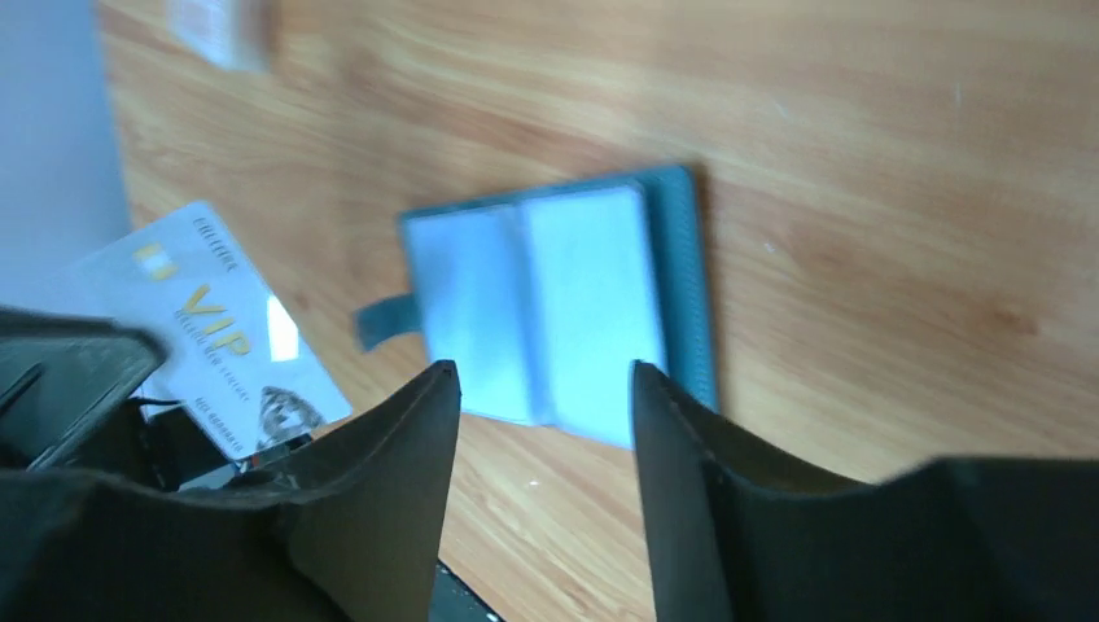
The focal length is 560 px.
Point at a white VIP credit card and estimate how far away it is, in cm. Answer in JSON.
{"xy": [173, 279], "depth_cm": 17.5}
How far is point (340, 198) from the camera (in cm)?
31.8
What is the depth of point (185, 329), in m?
0.181
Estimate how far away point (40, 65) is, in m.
0.521
